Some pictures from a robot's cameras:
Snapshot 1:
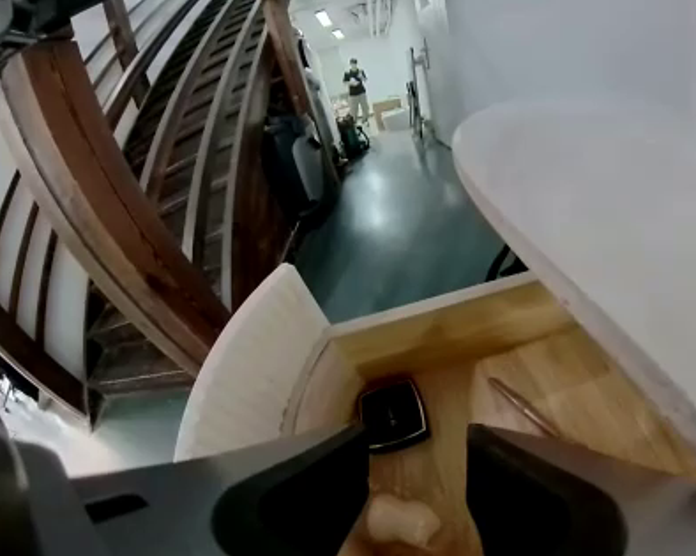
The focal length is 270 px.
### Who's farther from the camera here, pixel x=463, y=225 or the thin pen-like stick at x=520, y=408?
pixel x=463, y=225

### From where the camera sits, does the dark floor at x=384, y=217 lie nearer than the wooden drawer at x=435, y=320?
nope

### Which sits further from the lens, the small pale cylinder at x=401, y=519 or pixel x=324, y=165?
pixel x=324, y=165

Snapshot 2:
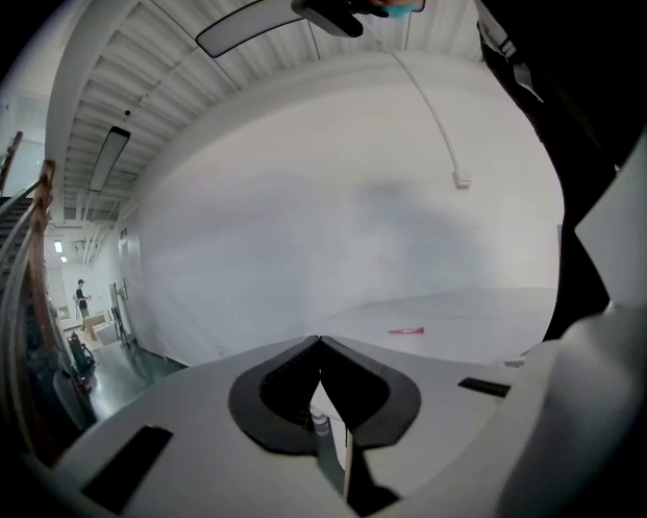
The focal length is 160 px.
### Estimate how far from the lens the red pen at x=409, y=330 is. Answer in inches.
20.5 inches

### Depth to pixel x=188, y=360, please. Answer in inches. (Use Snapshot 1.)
29.6 inches

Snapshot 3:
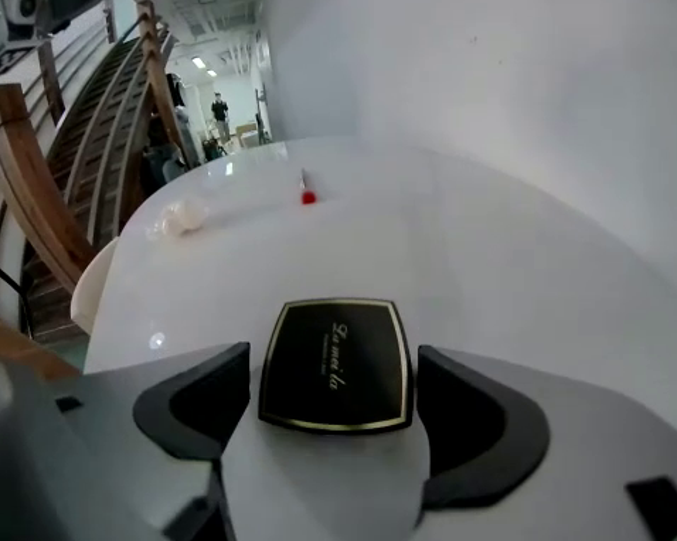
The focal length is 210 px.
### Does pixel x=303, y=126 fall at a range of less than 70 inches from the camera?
yep

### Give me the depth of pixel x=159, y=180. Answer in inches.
56.7 inches

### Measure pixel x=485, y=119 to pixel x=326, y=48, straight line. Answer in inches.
32.0 inches

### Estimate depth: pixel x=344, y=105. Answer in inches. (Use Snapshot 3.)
27.3 inches

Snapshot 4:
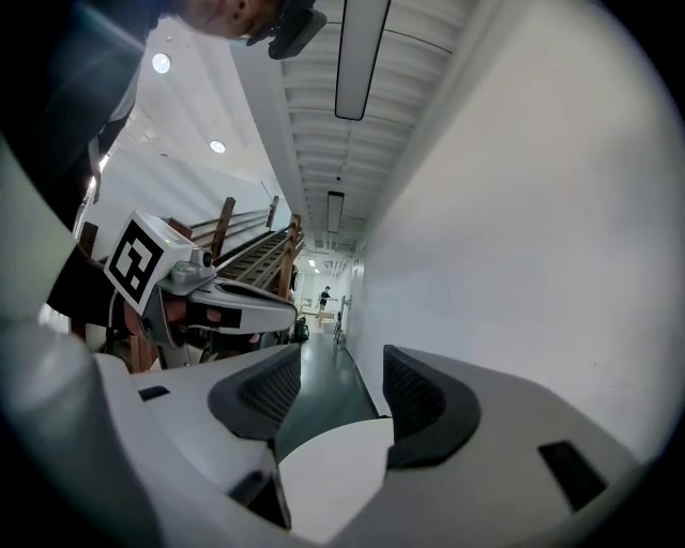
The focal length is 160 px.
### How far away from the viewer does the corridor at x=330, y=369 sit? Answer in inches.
88.4 inches

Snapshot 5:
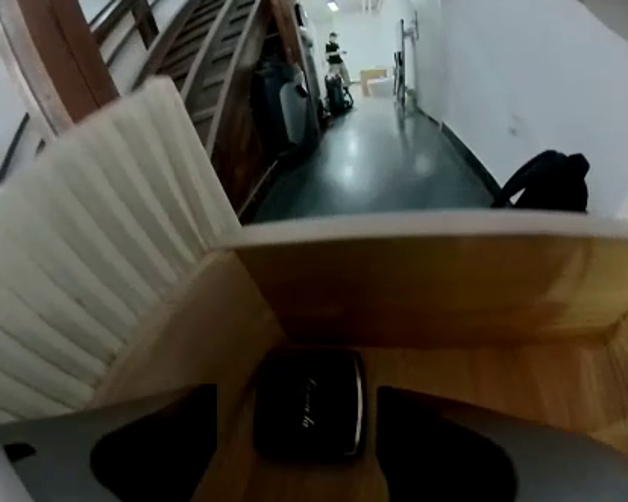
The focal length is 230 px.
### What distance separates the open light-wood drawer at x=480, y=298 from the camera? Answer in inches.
4.3 inches

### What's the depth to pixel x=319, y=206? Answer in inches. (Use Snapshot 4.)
104.0 inches

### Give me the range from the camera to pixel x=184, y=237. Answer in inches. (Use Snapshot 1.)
33.1 inches

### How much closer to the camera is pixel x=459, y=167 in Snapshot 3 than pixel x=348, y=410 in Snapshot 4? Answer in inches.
40.6 inches

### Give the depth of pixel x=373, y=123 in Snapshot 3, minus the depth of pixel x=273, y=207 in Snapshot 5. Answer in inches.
-37.1 inches

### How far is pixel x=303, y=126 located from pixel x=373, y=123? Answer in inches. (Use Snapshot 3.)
40.0 inches

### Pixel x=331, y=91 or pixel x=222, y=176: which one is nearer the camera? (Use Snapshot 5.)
pixel x=222, y=176

